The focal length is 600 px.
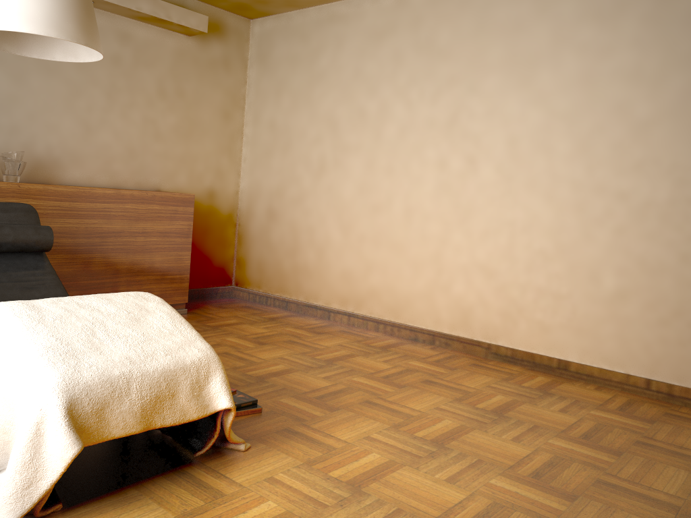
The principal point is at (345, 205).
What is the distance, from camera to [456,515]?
180cm

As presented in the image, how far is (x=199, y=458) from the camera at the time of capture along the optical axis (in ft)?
6.77

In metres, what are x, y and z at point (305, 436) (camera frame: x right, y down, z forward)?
(-0.16, 0.90, 2.32)

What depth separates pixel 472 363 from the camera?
11.7 feet

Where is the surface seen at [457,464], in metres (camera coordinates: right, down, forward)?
(0.40, 0.94, 2.16)

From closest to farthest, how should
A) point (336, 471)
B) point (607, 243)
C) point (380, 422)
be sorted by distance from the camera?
point (336, 471), point (380, 422), point (607, 243)

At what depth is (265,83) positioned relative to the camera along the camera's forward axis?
5157 millimetres

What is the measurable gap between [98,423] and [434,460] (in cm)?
117

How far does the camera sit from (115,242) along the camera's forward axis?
3.98 meters

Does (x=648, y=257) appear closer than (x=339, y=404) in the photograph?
No

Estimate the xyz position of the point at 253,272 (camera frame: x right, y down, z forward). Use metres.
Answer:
(-0.80, 0.58, 5.16)

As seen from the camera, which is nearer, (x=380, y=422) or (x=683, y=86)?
(x=380, y=422)

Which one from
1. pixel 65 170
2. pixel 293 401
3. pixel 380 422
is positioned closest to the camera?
pixel 380 422

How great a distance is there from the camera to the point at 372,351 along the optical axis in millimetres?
3719

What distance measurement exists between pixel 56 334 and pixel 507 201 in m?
2.68

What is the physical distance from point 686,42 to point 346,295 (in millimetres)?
2716

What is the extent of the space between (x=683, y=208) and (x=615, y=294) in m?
0.57

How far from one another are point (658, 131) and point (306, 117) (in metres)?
2.60

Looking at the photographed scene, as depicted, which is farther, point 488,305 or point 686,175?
point 488,305

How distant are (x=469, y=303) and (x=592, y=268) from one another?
811 mm

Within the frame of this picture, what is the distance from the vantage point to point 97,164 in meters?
4.31

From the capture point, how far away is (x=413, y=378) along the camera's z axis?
319 centimetres

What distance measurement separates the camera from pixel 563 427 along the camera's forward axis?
2.61 m
